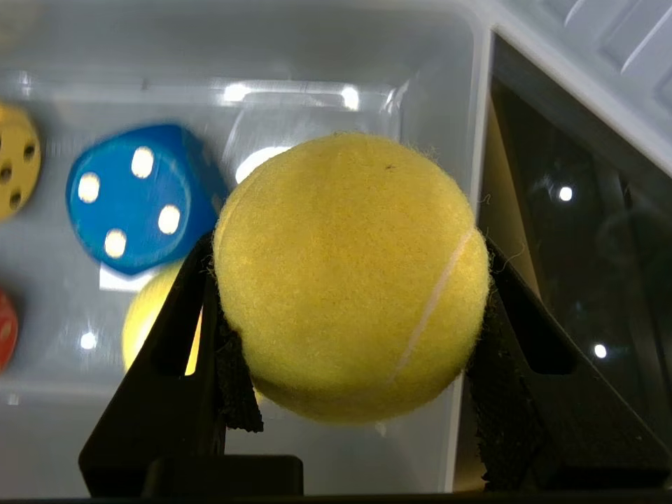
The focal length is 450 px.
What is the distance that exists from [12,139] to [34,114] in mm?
31

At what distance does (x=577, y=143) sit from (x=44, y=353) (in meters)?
0.273

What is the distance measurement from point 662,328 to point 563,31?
0.147m

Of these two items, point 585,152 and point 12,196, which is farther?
point 585,152

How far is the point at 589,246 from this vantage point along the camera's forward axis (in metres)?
0.226

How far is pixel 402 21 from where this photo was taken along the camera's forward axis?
15.0 centimetres

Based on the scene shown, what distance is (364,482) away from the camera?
197 mm

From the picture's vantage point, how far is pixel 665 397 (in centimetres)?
23.8

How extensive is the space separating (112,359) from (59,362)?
27 mm

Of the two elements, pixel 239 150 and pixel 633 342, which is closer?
pixel 239 150

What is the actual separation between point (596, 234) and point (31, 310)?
0.273m

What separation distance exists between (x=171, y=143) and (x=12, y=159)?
71 mm

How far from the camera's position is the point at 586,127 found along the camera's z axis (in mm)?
218

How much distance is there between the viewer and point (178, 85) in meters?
0.196

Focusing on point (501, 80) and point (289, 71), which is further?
point (501, 80)

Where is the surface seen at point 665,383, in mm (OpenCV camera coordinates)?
(160, 65, 236)

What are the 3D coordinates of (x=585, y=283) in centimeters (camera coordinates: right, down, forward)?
(11.8, 1.5, 22.9)

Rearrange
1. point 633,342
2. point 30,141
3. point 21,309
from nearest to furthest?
point 30,141 → point 21,309 → point 633,342

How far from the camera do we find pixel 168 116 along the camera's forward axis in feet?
0.645

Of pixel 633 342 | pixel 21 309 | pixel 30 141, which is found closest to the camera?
pixel 30 141

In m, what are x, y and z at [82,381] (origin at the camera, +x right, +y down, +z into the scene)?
(-0.127, 0.065, 0.217)

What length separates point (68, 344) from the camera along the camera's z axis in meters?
0.213

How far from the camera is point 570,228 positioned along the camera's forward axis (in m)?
0.225
